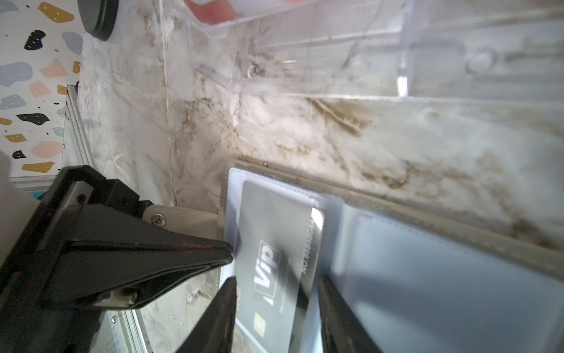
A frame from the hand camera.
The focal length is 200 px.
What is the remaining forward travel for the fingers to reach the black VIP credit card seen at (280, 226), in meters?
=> 0.02 m
